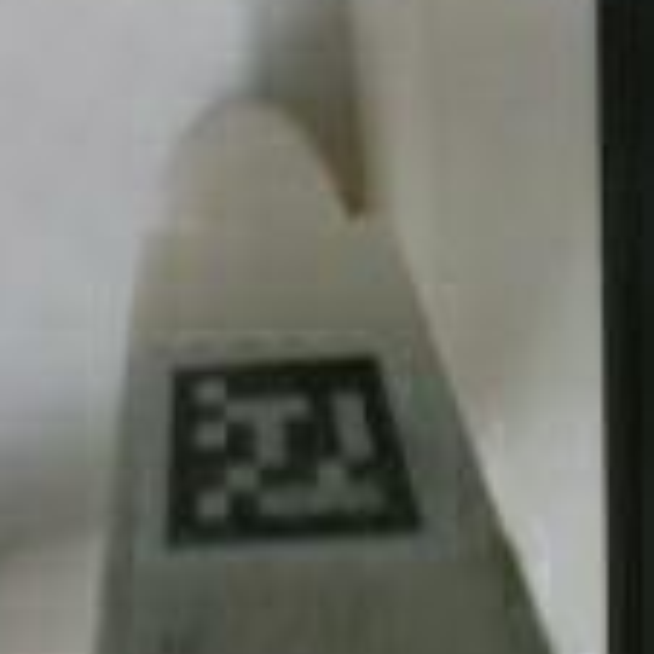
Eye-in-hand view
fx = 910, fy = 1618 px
Please tell me the depth of the spot at (95, 402) as seen from the camera. [m] Use a full sentence. -> The camera sees the spot at (95, 402) at a depth of 0.14 meters.
The spot at (37, 454) — depth? [m] Use a full sentence. -> Along the camera's viewing axis, the spot at (37, 454) is 0.14 meters out.
From the camera, how far is the spot at (651, 390)? [m] Use a full sentence. -> The distance from the camera to the spot at (651, 390) is 0.16 meters.
Estimate the distance from the camera to the spot at (541, 2). [m] Use a full sentence. -> From the viewpoint of this photo, the spot at (541, 2) is 0.12 meters away.
Is the spot at (593, 309) less than 0.05 meters from the camera? (yes/no) -> no
